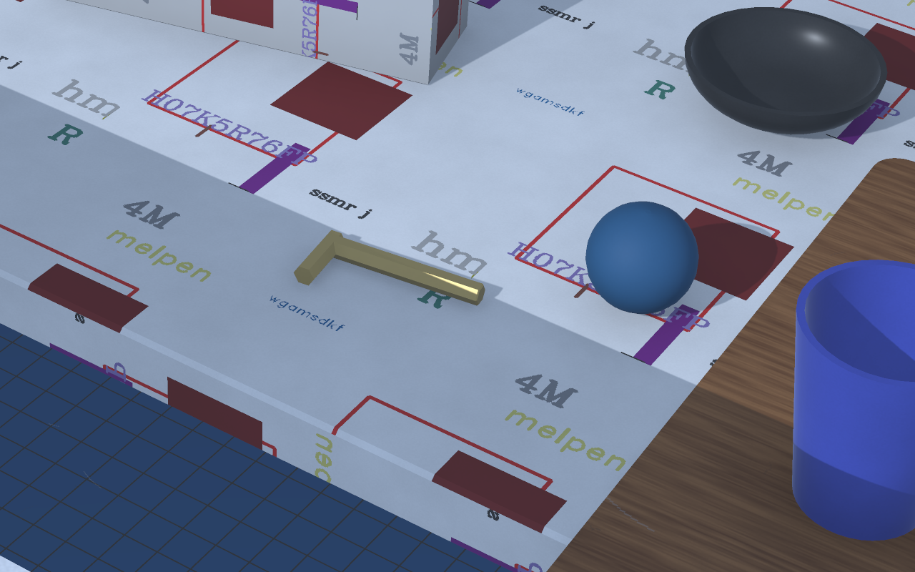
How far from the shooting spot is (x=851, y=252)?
97.6 centimetres

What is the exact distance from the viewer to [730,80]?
107.2 centimetres

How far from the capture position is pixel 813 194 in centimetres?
100.9

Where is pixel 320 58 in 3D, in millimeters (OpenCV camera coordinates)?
(-64, -107, 1072)

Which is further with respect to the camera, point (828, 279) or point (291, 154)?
point (291, 154)

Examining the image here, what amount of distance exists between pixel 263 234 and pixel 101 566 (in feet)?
2.44

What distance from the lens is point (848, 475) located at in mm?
813

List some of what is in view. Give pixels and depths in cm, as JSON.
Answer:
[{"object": "ball", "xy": [642, 257], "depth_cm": 90.3}]

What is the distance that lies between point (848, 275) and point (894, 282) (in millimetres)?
18

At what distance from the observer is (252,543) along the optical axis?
1.68 m

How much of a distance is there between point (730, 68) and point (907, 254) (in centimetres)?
14.9

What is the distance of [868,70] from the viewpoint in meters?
1.06

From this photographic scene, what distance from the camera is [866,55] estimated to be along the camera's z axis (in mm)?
1066

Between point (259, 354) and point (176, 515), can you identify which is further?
point (176, 515)

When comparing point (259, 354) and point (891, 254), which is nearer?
point (259, 354)

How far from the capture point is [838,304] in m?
0.83

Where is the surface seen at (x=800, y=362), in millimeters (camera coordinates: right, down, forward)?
(121, 27, 807)

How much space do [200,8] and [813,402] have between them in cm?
40.6
